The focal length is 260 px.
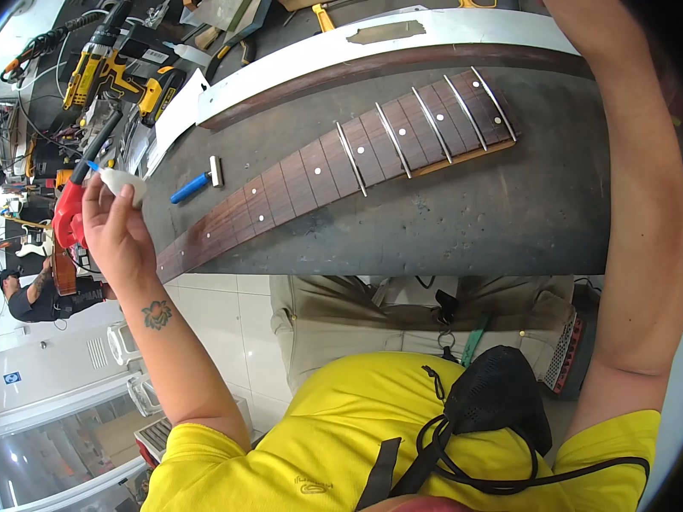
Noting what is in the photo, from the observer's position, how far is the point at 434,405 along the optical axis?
0.257 metres

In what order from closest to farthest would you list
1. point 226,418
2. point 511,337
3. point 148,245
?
point 148,245 → point 226,418 → point 511,337

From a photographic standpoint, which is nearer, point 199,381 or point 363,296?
point 199,381

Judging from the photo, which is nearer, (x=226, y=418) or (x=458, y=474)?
(x=458, y=474)

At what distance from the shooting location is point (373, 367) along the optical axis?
0.340 m

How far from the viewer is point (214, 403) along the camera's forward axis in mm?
299

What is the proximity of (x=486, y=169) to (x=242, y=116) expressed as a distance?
0.876 ft

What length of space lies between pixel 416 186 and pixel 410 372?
9.29 inches

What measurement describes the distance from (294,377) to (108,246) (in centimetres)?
40.6

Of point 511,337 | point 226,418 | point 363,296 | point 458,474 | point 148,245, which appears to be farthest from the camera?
point 363,296

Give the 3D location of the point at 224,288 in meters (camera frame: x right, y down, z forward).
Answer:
(-0.633, 0.174, 1.316)

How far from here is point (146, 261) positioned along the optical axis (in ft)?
0.832

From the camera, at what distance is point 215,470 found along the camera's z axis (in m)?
0.164

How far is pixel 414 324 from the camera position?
0.454m

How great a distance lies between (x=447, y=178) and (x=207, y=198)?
28.0 cm

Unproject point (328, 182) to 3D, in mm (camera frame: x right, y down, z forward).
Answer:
(-10, -60, 209)

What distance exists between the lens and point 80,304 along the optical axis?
1109 mm

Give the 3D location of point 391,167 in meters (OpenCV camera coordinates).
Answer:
(0.038, -0.067, 0.188)

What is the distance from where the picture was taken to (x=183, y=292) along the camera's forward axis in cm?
143.1

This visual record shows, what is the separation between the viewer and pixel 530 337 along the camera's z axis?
1.065ft

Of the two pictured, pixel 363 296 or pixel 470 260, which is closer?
pixel 470 260

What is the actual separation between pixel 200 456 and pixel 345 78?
0.419m

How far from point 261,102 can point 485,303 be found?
1.381ft
